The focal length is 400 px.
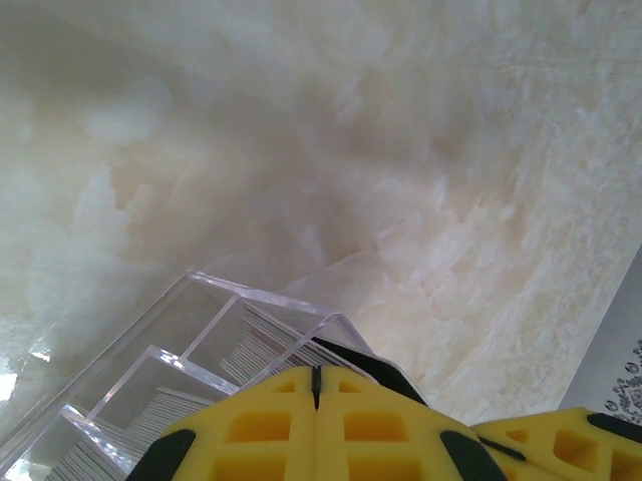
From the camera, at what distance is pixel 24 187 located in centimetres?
10.7

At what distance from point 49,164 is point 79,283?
0.038m

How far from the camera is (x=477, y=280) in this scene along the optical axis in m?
0.275

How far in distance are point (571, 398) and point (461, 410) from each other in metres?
0.328

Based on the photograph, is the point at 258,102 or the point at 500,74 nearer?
the point at 258,102

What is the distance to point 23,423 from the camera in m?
0.130

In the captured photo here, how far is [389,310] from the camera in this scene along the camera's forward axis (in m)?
0.227

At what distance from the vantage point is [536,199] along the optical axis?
0.284 metres

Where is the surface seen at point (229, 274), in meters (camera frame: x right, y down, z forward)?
(-0.034, 0.012, 0.156)

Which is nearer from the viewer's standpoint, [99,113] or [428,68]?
[99,113]

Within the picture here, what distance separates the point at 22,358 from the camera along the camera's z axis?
12.3 cm

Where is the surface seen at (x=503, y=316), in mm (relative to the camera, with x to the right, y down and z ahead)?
(155, 60, 323)

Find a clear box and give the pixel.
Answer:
(192, 332)

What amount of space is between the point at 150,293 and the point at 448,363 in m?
0.235

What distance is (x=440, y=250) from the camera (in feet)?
0.774

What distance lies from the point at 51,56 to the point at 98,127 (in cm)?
2.0

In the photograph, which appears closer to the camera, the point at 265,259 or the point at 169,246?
the point at 169,246

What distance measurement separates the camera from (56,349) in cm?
12.8
